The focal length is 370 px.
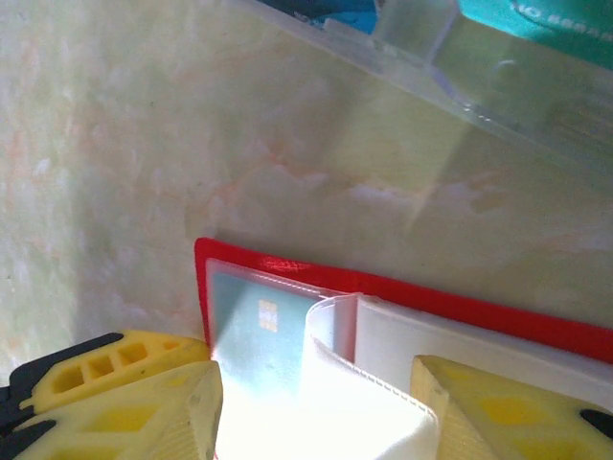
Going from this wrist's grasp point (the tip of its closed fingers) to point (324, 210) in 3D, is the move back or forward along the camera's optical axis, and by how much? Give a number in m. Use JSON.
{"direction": "forward", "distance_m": 0.026}

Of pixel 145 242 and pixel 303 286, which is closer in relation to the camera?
pixel 303 286

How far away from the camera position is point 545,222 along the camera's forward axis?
3.32 inches

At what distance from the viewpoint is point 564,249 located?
83 mm

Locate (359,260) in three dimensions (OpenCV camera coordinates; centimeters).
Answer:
(1.5, 0.9, 11.5)

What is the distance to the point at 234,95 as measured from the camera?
132mm

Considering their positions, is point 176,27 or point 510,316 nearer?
point 510,316

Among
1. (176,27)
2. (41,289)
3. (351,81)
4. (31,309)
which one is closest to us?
(351,81)

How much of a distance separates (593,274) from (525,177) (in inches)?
1.00

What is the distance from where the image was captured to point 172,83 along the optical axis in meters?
0.15

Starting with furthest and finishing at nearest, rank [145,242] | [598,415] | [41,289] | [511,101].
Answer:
[41,289] → [145,242] → [511,101] → [598,415]

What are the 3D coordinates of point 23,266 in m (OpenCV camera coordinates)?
(-0.229, 0.029, 0.296)

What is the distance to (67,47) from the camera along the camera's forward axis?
0.19 metres

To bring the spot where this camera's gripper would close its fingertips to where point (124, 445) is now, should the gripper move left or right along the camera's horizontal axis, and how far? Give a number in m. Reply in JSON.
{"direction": "left", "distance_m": 0.031}

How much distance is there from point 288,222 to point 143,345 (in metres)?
0.08

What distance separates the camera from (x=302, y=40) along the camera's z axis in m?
0.11

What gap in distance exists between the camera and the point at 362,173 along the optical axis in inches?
4.29

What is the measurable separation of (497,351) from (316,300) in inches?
2.10

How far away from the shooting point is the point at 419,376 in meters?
0.09

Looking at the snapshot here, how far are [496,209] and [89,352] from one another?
0.15m

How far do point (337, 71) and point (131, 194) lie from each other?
0.12m

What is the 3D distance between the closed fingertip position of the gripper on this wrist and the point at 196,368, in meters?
0.03

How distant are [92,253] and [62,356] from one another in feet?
0.29

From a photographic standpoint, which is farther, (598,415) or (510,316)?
(510,316)

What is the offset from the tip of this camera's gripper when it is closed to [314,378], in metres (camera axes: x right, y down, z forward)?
(0.000, 0.012, 0.029)

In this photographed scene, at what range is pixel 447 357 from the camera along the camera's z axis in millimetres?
102

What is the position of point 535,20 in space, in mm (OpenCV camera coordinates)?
(43, -40, 70)
